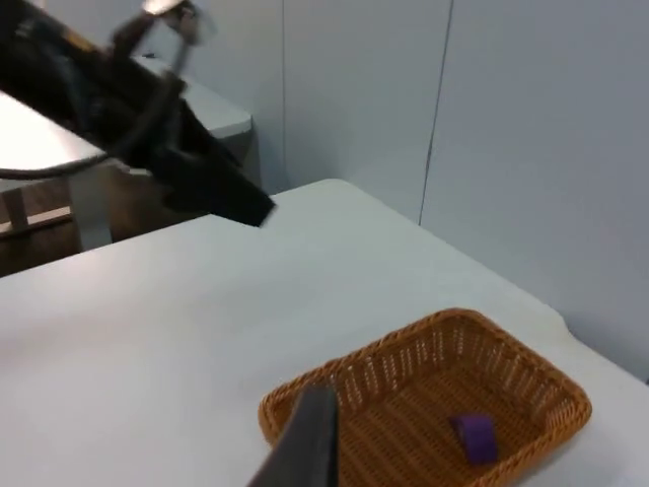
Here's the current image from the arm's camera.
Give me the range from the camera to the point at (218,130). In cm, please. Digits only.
129.4
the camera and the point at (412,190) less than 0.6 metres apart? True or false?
false
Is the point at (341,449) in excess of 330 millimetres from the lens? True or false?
true
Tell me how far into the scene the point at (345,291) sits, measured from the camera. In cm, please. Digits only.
86.4
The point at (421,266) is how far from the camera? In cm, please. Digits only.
92.6
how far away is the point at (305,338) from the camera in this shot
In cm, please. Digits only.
77.7
